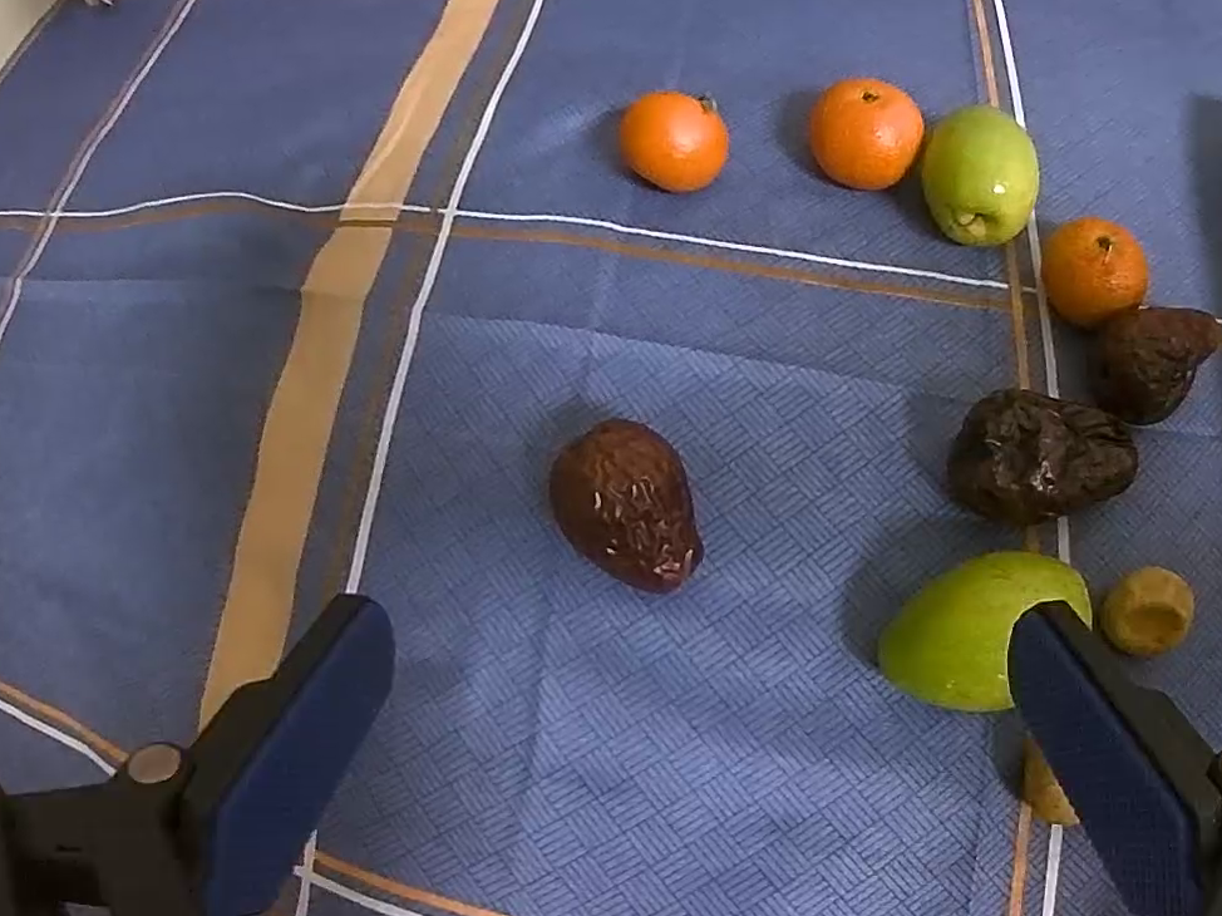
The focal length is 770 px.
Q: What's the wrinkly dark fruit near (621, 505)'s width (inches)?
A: 1.7 in.
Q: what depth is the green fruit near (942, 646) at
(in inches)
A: 6.3 in.
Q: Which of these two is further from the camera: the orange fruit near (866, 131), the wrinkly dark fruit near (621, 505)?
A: The orange fruit.
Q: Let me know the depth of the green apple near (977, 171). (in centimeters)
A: 21.5 cm.
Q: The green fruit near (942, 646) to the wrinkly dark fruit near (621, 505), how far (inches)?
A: 3.2 in.
